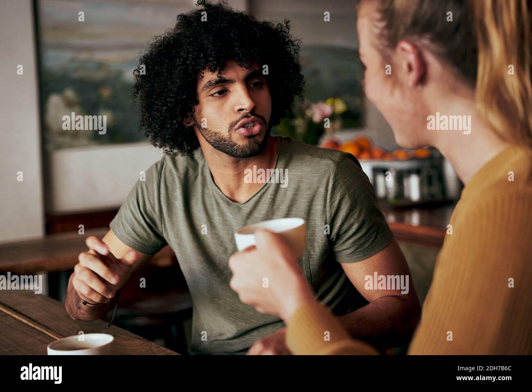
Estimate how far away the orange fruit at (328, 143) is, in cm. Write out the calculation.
Opposite edges: (320, 143), (340, 145)
Actual span ~ 10.3 cm
Span in the image = sqrt((340 - 320)**2 + (145 - 143)**2) = 20 px
Focal length ~ 590 px
Distance = focal length * actual span / span in the image = 590 * 10.3 / 20 = 303.9 cm
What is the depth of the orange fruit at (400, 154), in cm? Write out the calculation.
Opposite edges: (392, 155), (409, 154)
Actual span ~ 8.9 cm
Span in the image = sqrt((409 - 392)**2 + (155 - 154)**2) = 17 px
Distance = focal length * actual span / span in the image = 590 * 8.9 / 17 = 308.9 cm
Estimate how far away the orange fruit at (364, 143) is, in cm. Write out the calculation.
Opposite edges: (355, 142), (372, 142)
Actual span ~ 9.2 cm
Span in the image = 372 - 355 = 17 px
Distance = focal length * actual span / span in the image = 590 * 9.2 / 17 = 319.3 cm
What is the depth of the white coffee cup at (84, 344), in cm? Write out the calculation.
Opposite edges: (48, 344), (112, 344)
Actual span ~ 10.3 cm
Span in the image = 112 - 48 = 64 px
Distance = focal length * actual span / span in the image = 590 * 10.3 / 64 = 95.0 cm
